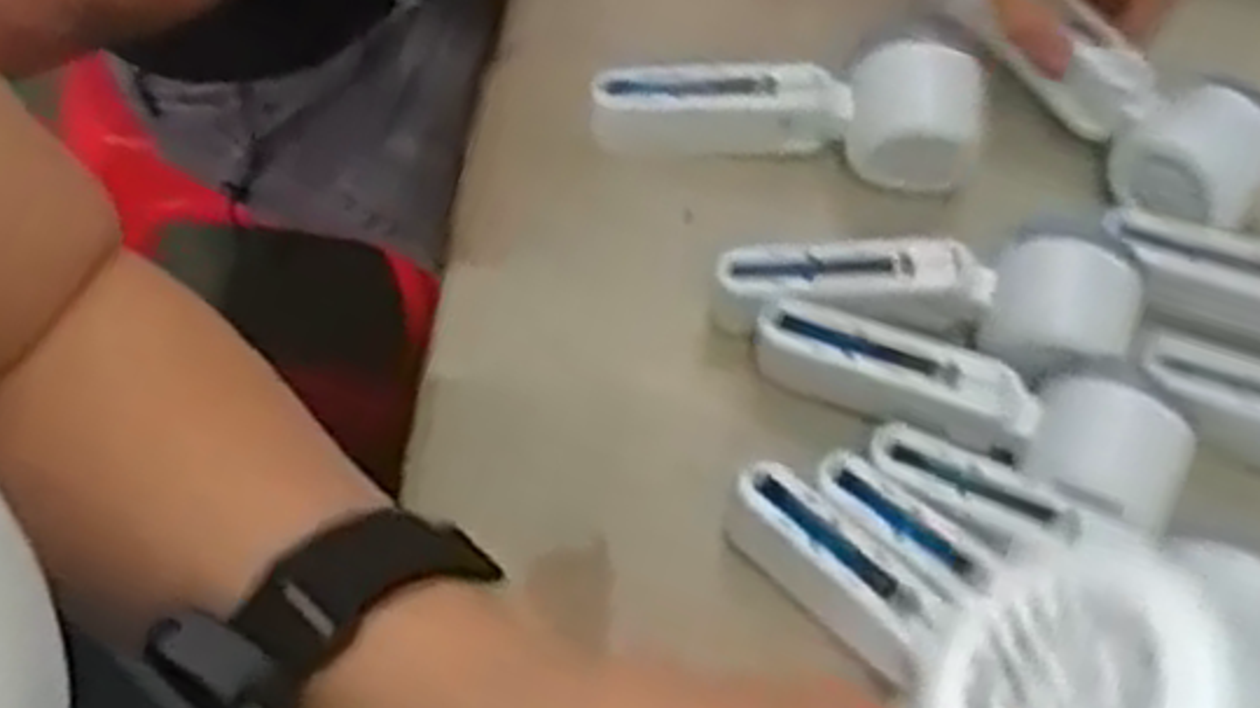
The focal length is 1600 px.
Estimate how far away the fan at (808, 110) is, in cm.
71.0
